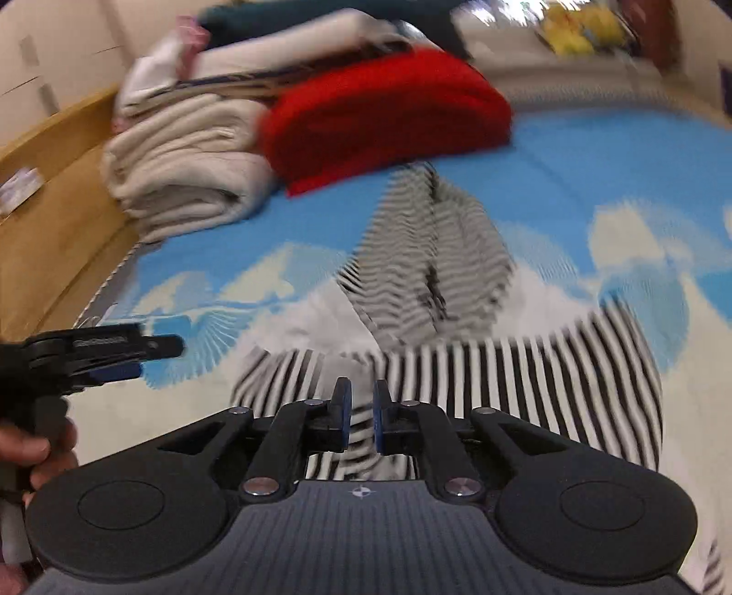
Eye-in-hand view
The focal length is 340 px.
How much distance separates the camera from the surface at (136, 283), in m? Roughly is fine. 0.77 metres
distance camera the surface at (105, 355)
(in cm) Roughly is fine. 16 centimetres
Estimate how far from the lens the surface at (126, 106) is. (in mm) 671 millimetres
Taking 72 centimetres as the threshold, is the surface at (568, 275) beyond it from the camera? no
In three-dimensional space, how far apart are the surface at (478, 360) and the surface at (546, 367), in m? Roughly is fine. 0.07 metres
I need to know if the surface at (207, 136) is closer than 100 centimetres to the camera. yes
